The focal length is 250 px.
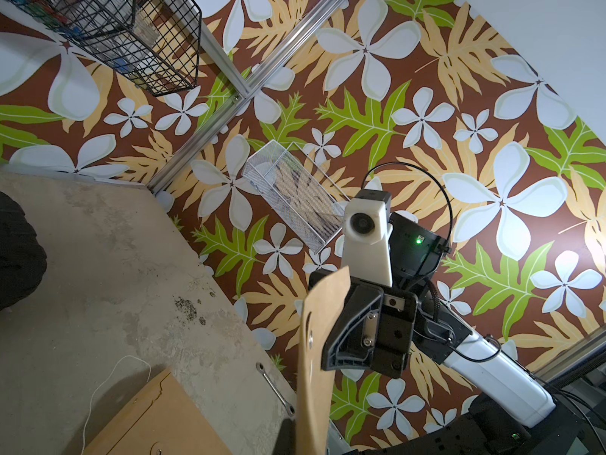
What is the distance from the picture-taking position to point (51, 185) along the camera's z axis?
1.447 feet

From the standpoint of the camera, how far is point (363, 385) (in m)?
0.673

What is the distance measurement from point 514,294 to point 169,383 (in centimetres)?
74.4

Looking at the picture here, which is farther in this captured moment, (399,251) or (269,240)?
(269,240)

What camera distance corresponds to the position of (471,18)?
606 millimetres

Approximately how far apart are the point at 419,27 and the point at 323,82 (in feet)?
0.852

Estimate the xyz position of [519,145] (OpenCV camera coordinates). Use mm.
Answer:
(504, -180, 595)

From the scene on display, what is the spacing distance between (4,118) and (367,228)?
54.4 cm

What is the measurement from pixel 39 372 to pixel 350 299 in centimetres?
34.8

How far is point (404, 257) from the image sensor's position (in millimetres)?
315

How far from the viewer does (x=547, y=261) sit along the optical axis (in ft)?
1.953

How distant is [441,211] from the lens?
2.052ft

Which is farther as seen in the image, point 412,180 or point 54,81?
point 412,180

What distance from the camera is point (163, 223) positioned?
2.102 ft

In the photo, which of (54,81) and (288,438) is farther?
(54,81)

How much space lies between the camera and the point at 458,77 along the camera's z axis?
2.007 feet

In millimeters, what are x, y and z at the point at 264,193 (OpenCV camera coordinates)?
(-90, -74, 584)
